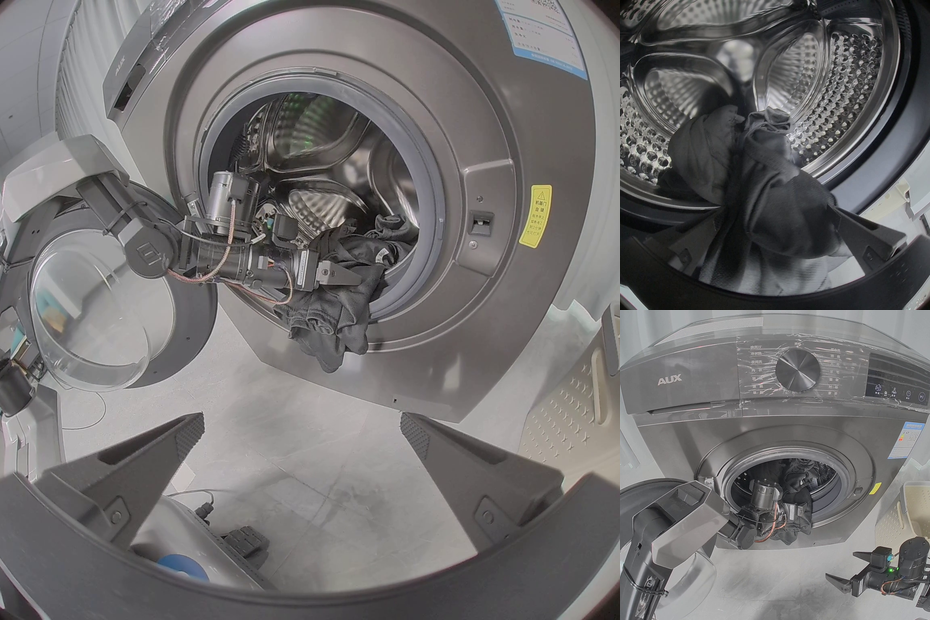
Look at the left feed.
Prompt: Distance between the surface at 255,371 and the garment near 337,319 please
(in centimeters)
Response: 48.5

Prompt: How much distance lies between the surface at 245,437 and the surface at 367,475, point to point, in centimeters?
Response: 33.8

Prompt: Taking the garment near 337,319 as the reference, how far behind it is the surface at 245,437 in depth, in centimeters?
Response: 22.7

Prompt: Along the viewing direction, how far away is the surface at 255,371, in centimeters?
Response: 67.8

